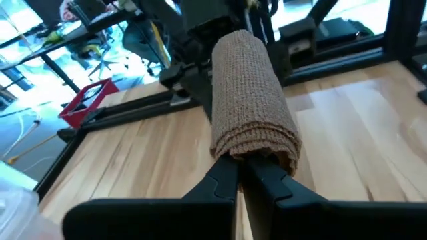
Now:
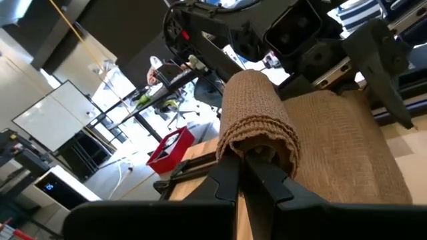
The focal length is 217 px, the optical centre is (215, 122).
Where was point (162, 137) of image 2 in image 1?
[80, 88]
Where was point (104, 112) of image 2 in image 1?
out of view
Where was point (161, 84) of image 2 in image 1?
[79, 22]
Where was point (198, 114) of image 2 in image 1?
[127, 66]
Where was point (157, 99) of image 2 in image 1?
[73, 40]
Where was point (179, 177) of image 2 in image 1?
[90, 124]
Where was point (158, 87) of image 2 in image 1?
[75, 25]
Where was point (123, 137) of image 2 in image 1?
[26, 84]
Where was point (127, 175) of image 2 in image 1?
[32, 129]
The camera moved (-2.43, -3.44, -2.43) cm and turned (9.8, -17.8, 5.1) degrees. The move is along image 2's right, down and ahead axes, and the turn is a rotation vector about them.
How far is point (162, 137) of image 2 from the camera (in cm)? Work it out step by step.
Match in image 1: (80, 88)
Lens distortion: small
Without the rotation = (80, 88) rotated by (-9.8, 17.8, -5.1) degrees = (161, 135)
Disparity in y = 135 - 137 = -2 px, too small to triangulate
Depth ≈ 307.9 cm
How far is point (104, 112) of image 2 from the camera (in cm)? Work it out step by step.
Match in image 1: out of view, so can't triangulate
Depth ≈ 417.6 cm
